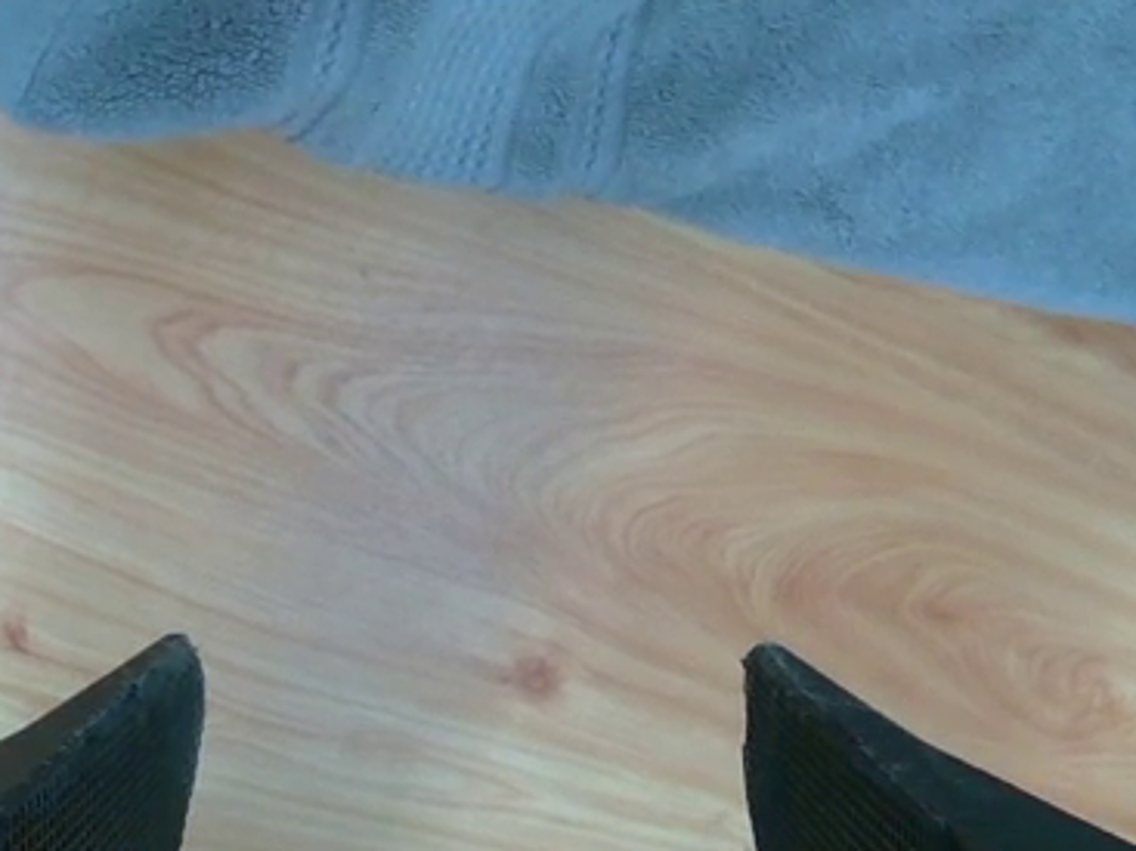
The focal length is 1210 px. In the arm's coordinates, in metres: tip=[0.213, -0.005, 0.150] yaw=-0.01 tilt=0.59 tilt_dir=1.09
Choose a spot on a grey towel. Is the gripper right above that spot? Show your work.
Grey towel: at (964, 20)
Where the gripper would land: (296, 396)
Offset right in the picture ≈ 0.152 m
Offset up in the picture ≈ 0.084 m
Picture right, in the arm's axes = (cos(yaw), sin(yaw)) = (cos(-0.01), sin(-0.01)) = (1.000, -0.010)
Picture up, in the arm's axes = (-sin(yaw), cos(yaw)) = (0.010, 1.000)
Move = offset right * picture right + offset up * picture up = 0.152 * (1.000, -0.010) + 0.084 * (0.010, 1.000) = (0.153, 0.082) m
New position = tip + move = (0.213, -0.005) + (0.153, 0.082) = (0.366, 0.077) m
Distance to move = sqrt(0.153^2 + 0.082^2) = 0.174 m
Lined up (within 0.02 m)? 0.174 >= 0.02, so no
